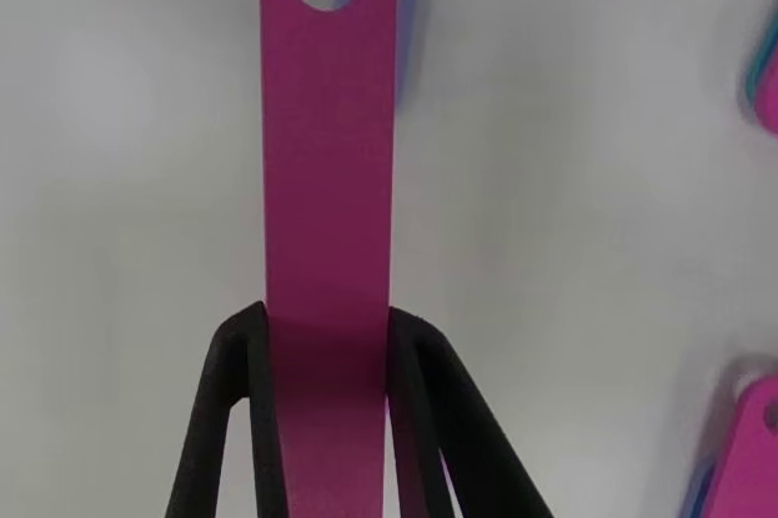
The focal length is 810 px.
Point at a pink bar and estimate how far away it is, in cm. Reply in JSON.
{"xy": [330, 237], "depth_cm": 11.6}
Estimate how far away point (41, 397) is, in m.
0.195
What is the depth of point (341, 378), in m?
0.123
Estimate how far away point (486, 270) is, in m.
0.195
